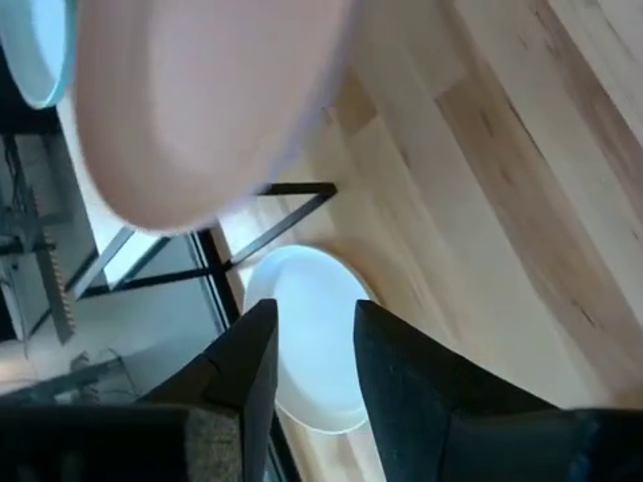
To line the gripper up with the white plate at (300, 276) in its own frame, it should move 0.01 m to the right and 0.13 m down.
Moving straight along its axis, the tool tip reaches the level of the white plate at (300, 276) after 0.31 m.
